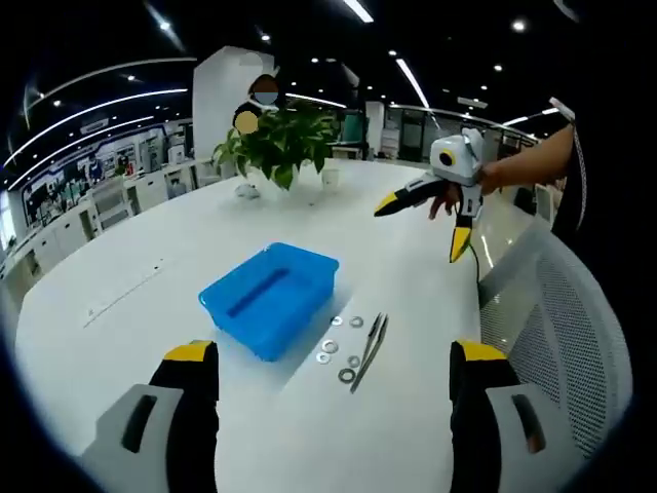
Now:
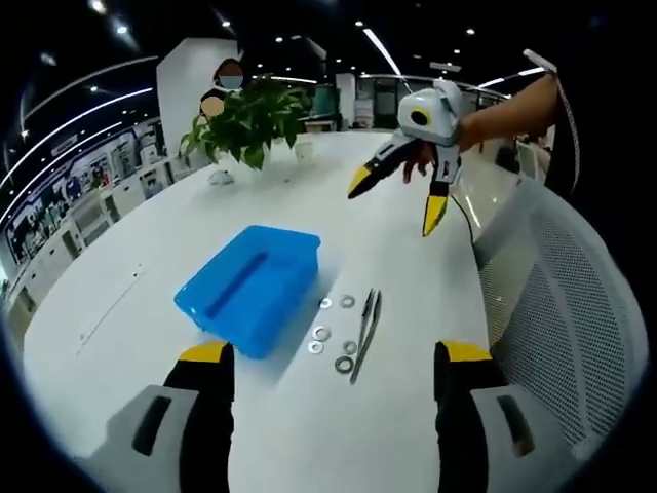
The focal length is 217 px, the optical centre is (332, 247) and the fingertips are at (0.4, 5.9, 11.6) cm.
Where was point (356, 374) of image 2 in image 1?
[357, 385]
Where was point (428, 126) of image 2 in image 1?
[453, 167]
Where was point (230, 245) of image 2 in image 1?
[254, 258]
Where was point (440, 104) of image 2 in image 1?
[465, 148]
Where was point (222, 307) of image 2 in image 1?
[241, 311]
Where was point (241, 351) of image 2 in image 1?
[254, 352]
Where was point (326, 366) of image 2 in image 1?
[331, 375]
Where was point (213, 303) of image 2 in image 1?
[233, 306]
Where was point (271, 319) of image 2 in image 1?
[285, 329]
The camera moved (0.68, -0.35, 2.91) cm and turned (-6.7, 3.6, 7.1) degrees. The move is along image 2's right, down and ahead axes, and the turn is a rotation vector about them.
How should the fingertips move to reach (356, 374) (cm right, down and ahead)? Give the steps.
In image 1: (357, 385)
Lens distortion: too large to triangulate
Estimated depth ≈ 18.1 cm
Right of the camera ≈ 2.3 cm
Down from the camera ≈ 12.2 cm
From the fingertips = (right, down, depth) − fingertips = (2.3, 12.2, 18.1) − (0.4, 5.9, 11.6) = (1.9, 6.3, 6.5) cm
Is that point where the fingertips would close? no
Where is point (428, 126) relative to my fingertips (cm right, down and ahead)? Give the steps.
In image 1: (453, 167)
Lens distortion: too large to triangulate
Estimated depth ≈ 21.8 cm
Right of the camera ≈ 11.7 cm
Down from the camera ≈ -14.7 cm
From the fingertips = (right, down, depth) − fingertips = (11.7, -14.7, 21.8) − (0.4, 5.9, 11.6) = (11.3, -20.6, 10.2) cm
Is that point where the fingertips would close? no
